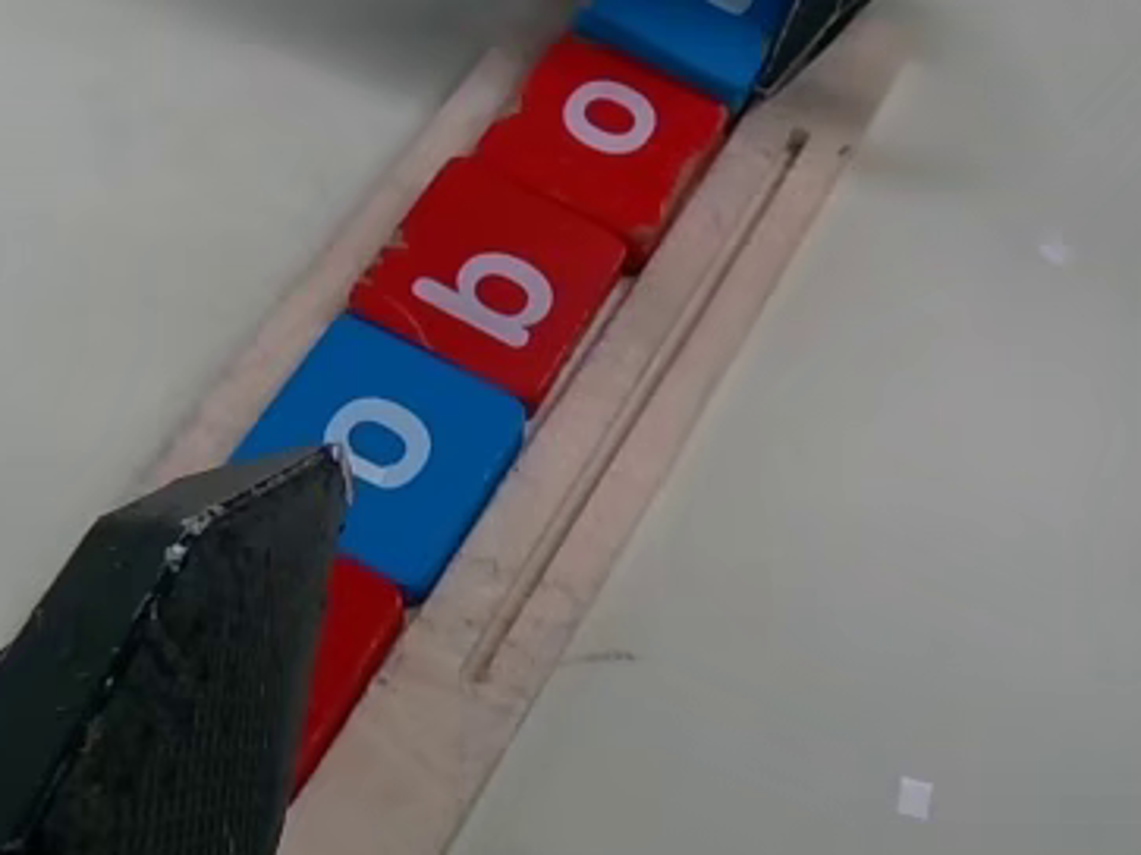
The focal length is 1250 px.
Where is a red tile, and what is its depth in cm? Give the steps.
Location: (495, 278)
Edges: (400, 226), (583, 330)
Size in the image = sqrt((583 - 400)^2 + (330 - 226)^2) = 210 px
Real size: about 3.2 cm
Depth = focal length * real size / size in the image = 1250 * 3.2 / 210 = 19.0 cm
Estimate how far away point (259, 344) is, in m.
0.179
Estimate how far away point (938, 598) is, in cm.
17.8
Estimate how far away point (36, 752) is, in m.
0.060
